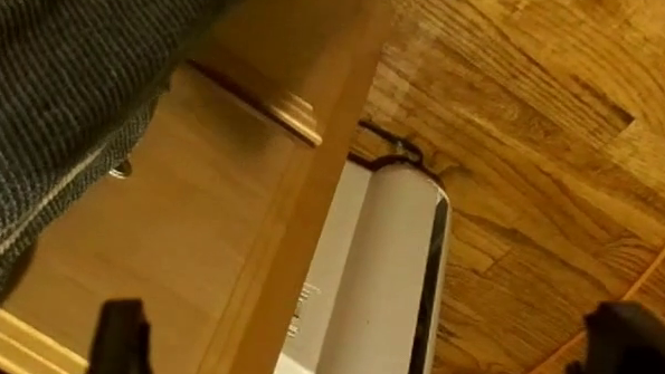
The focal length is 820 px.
(1) Guess how far the white appliance at (379, 299) is from the lens.
A: 88.3 centimeters
B: 152.2 centimeters
C: 262.4 centimeters
Solution: A
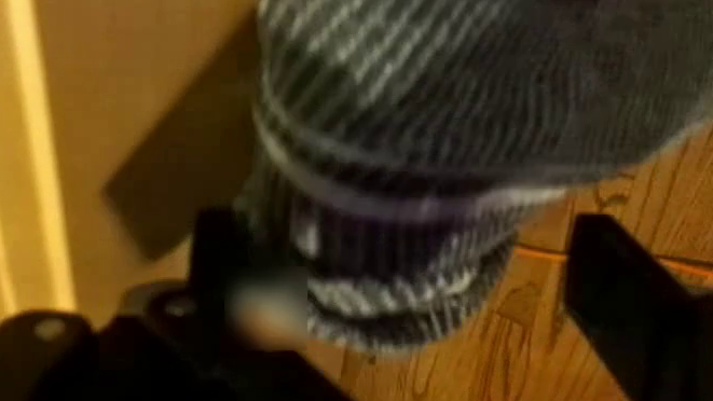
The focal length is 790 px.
(2) Guess how far the spot at (644, 235) is from the lens.
A: 211.5 centimeters
B: 57.8 centimeters
C: 110.6 centimeters
D: 30.2 centimeters
Solution: C
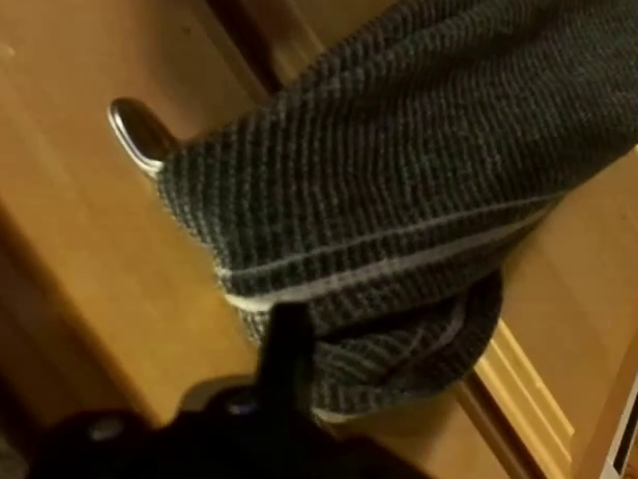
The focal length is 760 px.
(3) Guess how far the metal handle at (134, 130) is from the lens.
A: 23.7 centimeters
B: 43.9 centimeters
Solution: A
